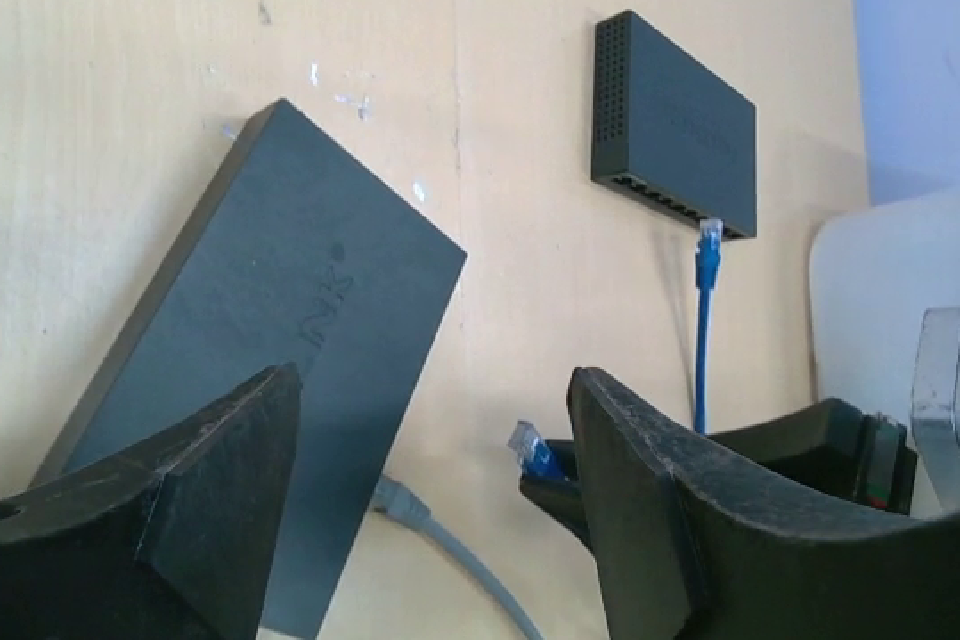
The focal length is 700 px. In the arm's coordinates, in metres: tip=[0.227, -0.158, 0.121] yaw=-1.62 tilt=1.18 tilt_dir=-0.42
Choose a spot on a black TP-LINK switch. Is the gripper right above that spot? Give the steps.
Black TP-LINK switch: at (674, 129)
Where the gripper would land: (212, 392)
Offset right in the image: about 0.259 m
Offset up in the image: about 0.157 m
Image right, in the arm's axes = (cos(yaw), sin(yaw)) = (cos(-1.62), sin(-1.62)) = (-0.049, -0.999)
Image up, in the arm's axes = (-sin(yaw), cos(yaw)) = (0.999, -0.049)
Move = offset right * image right + offset up * image up = 0.259 * (-0.049, -0.999) + 0.157 * (0.999, -0.049) = (0.144, -0.266) m
Target = tip + move = (0.227, -0.158) + (0.144, -0.266) = (0.371, -0.424) m
Length of the move = sqrt(0.144^2 + (-0.266)^2) = 0.302 m
Lined up (within 0.02 m)? 0.302 >= 0.02, so no
